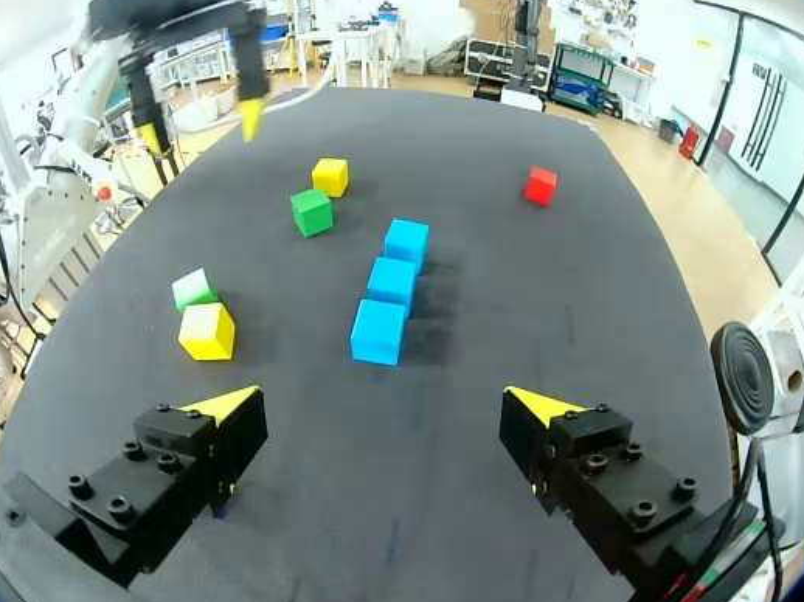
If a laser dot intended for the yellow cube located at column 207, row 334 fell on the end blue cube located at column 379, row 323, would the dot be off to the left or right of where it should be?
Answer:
right
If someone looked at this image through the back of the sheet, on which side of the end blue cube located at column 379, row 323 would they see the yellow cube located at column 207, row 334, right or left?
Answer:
right
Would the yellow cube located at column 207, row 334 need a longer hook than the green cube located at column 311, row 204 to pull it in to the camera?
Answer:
no
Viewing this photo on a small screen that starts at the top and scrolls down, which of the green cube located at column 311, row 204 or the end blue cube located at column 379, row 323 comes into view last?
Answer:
the end blue cube
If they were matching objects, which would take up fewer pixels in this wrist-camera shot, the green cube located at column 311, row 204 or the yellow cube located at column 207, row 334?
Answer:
the green cube
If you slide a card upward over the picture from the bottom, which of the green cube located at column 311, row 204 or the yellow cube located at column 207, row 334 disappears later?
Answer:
the green cube
